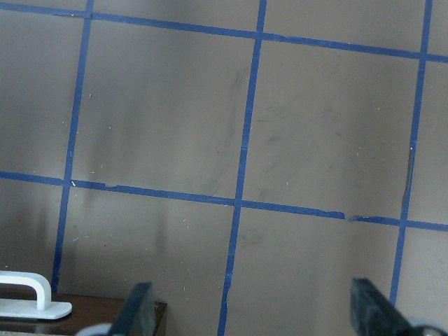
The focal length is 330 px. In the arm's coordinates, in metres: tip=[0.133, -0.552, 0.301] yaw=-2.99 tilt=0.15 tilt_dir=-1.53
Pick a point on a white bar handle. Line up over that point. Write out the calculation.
White bar handle: at (35, 280)
Going straight down, the gripper lands at: (232, 220)
Offset right in the image: about -0.207 m
Offset up in the image: about -0.042 m
Image right, in the arm's axes = (cos(yaw), sin(yaw)) = (cos(-2.99), sin(-2.99)) = (-0.989, -0.151)
Image up, in the arm's axes = (-sin(yaw), cos(yaw)) = (0.151, -0.989)
Move = offset right * image right + offset up * image up = -0.207 * (-0.989, -0.151) + (-0.042) * (0.151, -0.989) = (0.198, 0.073) m
New position = tip + move = (0.133, -0.552) + (0.198, 0.073) = (0.331, -0.479) m
Distance to move = sqrt(0.198^2 + 0.073^2) = 0.211 m
Lined up before moving (within 0.02 m)? 0.211 >= 0.02, so no
